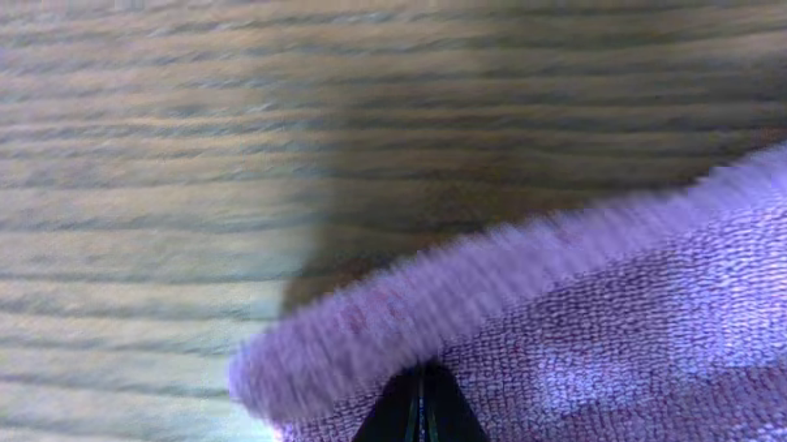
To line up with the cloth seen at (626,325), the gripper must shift right.
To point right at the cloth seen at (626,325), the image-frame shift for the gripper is up.
